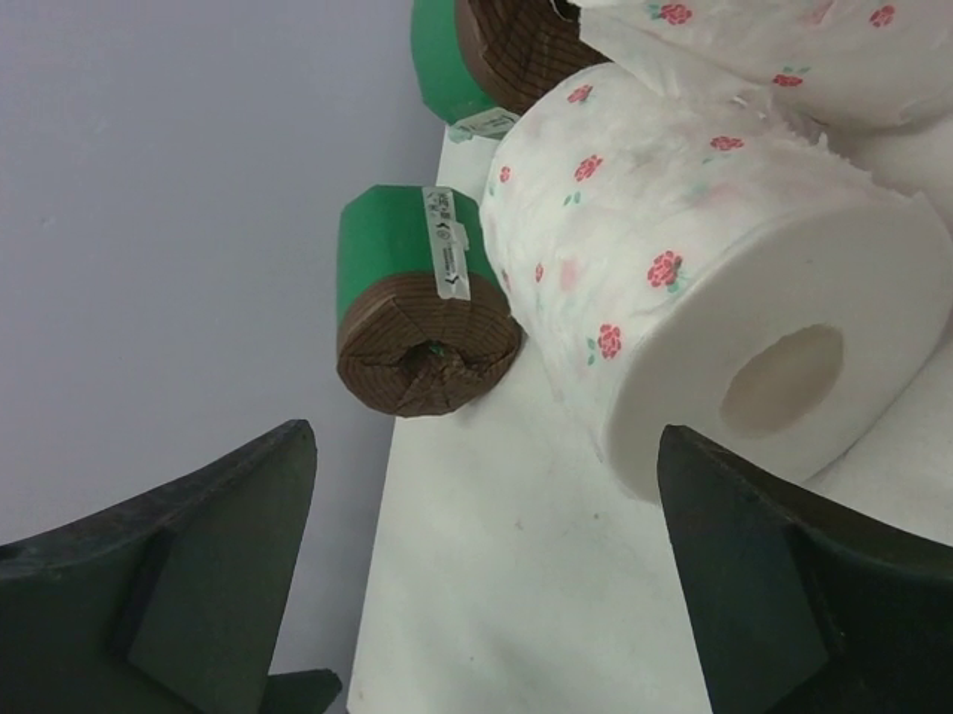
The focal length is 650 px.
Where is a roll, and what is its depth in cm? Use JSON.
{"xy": [728, 281], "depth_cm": 14.7}
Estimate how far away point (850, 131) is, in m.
0.223
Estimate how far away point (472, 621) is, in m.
0.411
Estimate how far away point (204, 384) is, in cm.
54.2
